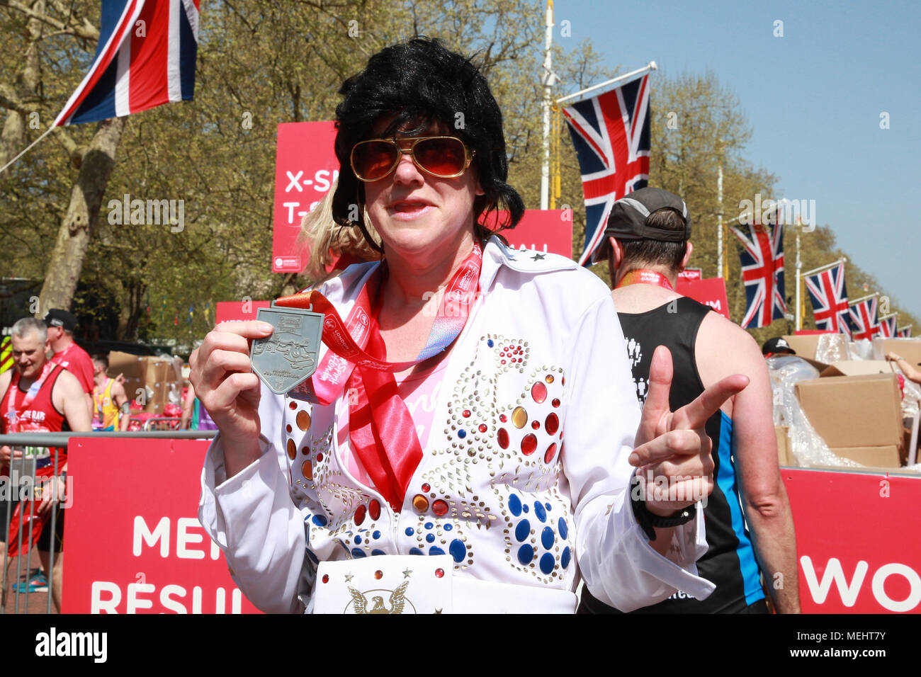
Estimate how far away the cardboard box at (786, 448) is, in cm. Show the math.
Edges: (783, 425), (788, 466)
Actual size ≈ 24.6 cm
Apparent size = √((788 - 783)² + (466 - 425)²) = 41 px
Focal length ≈ 840 px
Distance = focal length × actual size / apparent size = 840 × 24.6 / 41 = 504.0 cm
